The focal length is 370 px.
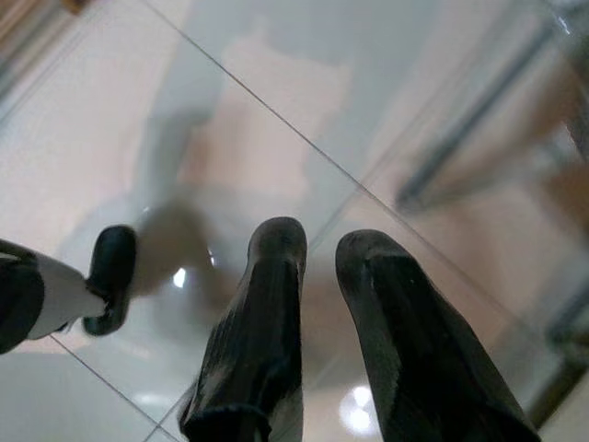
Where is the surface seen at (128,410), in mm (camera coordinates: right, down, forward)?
(-281, 327, 627)

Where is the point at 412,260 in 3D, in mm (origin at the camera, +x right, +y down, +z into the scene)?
(24, 9, 76)

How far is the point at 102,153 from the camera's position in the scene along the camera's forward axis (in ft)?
2.154

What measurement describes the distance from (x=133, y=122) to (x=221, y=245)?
267 millimetres

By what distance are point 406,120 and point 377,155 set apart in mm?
82

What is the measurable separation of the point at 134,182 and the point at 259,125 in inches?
9.41

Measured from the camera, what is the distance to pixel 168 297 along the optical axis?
2.104 ft

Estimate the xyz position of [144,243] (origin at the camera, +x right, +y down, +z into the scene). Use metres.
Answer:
(-0.261, 0.047, 0.649)

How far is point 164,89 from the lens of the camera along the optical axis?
0.665 meters

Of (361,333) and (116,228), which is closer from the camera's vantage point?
(361,333)

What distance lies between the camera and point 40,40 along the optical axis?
0.658 metres

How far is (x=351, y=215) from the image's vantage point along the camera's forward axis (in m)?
0.652

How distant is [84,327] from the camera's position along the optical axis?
0.579m

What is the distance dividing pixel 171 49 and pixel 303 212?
1.237ft

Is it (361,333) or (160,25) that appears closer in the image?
(361,333)

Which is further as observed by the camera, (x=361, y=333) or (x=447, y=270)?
(x=447, y=270)

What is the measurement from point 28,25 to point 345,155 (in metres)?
0.603

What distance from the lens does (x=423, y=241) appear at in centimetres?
66.5

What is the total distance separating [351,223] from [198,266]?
275 mm

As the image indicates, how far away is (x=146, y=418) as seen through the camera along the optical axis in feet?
2.015

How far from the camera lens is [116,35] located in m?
0.665
